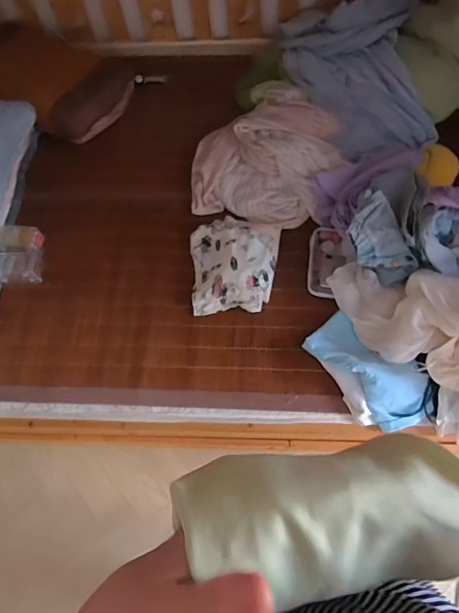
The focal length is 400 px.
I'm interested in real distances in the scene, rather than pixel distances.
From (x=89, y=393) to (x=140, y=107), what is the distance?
1.073m

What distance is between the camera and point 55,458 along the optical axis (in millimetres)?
1417

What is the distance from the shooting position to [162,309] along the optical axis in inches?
46.11

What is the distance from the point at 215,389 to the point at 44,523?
33.96 inches

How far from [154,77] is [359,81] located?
2.501 ft

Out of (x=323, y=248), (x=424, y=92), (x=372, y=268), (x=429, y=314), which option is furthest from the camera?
(x=424, y=92)

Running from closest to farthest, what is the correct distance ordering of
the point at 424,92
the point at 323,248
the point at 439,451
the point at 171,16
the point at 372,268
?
1. the point at 439,451
2. the point at 372,268
3. the point at 323,248
4. the point at 424,92
5. the point at 171,16

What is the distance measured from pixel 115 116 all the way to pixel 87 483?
1.344 meters

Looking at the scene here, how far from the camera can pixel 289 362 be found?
1083 millimetres

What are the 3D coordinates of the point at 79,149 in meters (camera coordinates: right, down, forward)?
(-0.548, -0.573, 1.465)

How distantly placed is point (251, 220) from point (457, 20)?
0.837 metres

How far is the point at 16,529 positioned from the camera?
1374 millimetres

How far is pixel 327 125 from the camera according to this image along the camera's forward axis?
1382mm

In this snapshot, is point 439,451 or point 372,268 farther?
point 372,268

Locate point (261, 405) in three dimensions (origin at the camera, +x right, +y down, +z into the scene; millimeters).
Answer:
(86, 264, 1066)

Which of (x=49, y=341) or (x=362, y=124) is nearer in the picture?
(x=49, y=341)

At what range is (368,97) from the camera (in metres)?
1.362

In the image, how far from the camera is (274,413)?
1.049 meters

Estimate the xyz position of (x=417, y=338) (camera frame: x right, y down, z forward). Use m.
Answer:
(0.451, 0.076, 0.960)

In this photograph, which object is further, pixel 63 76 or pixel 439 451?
pixel 63 76

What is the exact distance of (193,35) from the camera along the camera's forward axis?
166.1 cm

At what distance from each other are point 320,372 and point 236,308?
0.962 ft

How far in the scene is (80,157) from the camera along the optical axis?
4.791 feet
